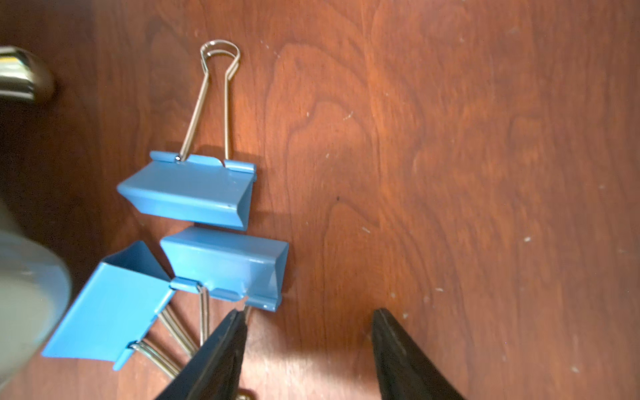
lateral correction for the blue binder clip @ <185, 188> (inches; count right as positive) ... -2.1
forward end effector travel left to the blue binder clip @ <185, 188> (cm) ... 2.4
